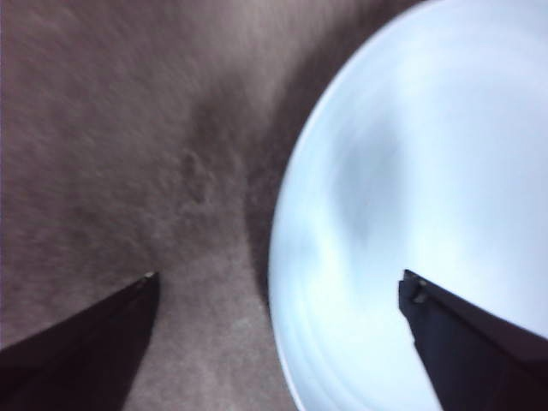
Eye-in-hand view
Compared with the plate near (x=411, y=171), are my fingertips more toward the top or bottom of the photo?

bottom

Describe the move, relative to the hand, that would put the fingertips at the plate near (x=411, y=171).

2.2 in to the right, 1.1 in up and 1.8 in forward

